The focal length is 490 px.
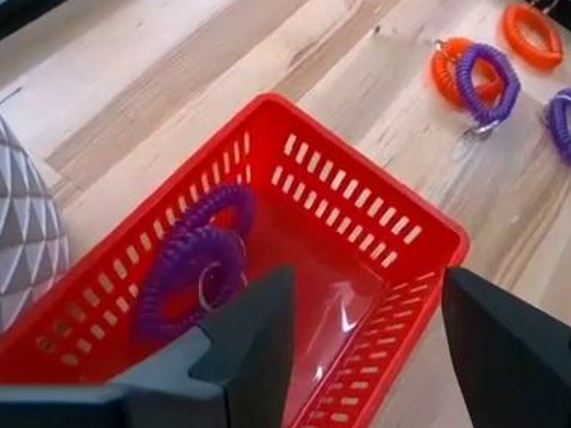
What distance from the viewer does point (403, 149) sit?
29.6 cm

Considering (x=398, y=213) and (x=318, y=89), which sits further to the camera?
(x=318, y=89)

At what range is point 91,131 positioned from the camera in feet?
0.869

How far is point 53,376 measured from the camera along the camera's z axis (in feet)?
0.650

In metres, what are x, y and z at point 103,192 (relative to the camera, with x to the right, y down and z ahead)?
(-0.090, -0.011, 0.252)

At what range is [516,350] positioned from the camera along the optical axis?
71 mm

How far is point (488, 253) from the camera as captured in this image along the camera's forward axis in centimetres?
27.5

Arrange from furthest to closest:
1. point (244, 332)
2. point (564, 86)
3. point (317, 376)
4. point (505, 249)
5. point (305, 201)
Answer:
point (564, 86), point (505, 249), point (305, 201), point (317, 376), point (244, 332)

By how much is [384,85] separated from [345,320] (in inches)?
6.34

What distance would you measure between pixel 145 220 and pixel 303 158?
0.262 ft

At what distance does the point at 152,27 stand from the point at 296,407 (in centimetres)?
23.0

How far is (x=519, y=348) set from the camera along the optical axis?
0.070 meters

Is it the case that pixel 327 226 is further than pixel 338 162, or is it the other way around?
pixel 327 226

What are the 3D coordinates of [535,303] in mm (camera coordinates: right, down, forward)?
(143, 51, 266)

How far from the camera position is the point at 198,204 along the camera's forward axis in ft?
0.690

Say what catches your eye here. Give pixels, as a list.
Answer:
- red mesh basket (369, 225)

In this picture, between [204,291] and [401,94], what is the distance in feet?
0.612

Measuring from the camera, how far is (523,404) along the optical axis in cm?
6.9
